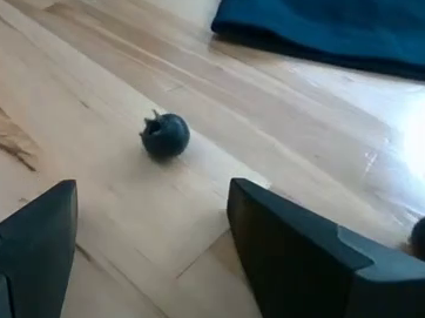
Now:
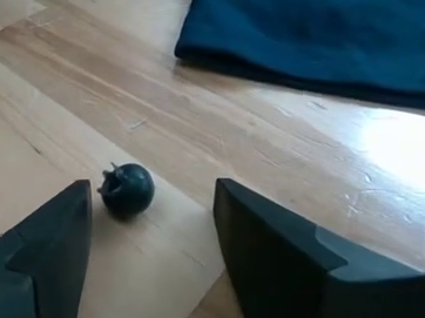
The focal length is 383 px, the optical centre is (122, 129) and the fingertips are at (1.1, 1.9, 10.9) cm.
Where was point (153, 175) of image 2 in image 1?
[189, 125]
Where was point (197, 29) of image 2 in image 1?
[233, 8]
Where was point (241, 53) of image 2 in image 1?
[274, 30]
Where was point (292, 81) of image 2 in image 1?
[322, 56]
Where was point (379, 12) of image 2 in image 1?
out of view
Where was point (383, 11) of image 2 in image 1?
out of view
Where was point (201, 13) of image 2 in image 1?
out of view
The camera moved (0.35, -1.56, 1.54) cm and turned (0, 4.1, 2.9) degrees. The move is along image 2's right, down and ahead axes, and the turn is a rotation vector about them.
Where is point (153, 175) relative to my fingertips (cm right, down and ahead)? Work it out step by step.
In image 1: (189, 125)
Lens distortion: small
Corrected for the turn = (189, 125) rotated by (0, -4.1, -2.9) degrees = (161, 122)
Parallax in y = 122 - 175 = -53 px
Pixels from centre = 122 - 129 = -7 px
Depth = (focal length × move down - pixels from centre × move ahead) / parallax = (383 × (-1.56) - (-7) × 1.54) / (-53) = (-597.48 - (-10.78)) / (-53) = -586.7 / (-53) = 11.1 cm
Right of the camera = (x - centre x) × depth / focal length = (153 - 122) × 11.1 / 383 = 0.9 cm
Down from the camera = (y - centre y) × depth / focal length = (175 - 129) × 11.1 / 383 = 1.3 cm
Offset = (right, down, depth) - fingertips = (0.9, 1.3, 11.1) - (1.1, 1.9, 10.9) = (-0.2, -0.6, 0.2) cm
Between the fingers? yes
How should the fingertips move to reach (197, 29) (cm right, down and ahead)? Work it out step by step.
In image 1: (233, 8)
Lens distortion: small
Corrected for the turn = (233, 8) rotated by (0, -4.1, -2.9) degrees = (198, 5)
Parallax in y = 5 - 29 = -24 px
Pixels from centre = 5 - 129 = -124 px
Depth = (focal length × move down - pixels from centre × move ahead) / parallax = (383 × (-1.56) - (-124) × 1.54) / (-24) = (-597.48 - (-190.96)) / (-24) = -406.52 / (-24) = 16.9 cm
Right of the camera = (x - centre x) × depth / focal length = (197 - 122) × 16.9 / 383 = 3.3 cm
Down from the camera = (y - centre y) × depth / focal length = (29 - 129) × 16.9 / 383 = -4.4 cm
Offset = (right, down, depth) - fingertips = (3.3, -4.4, 16.9) - (1.1, 1.9, 10.9) = (2.2, -6.3, 6.0) cm
Between the fingers? no
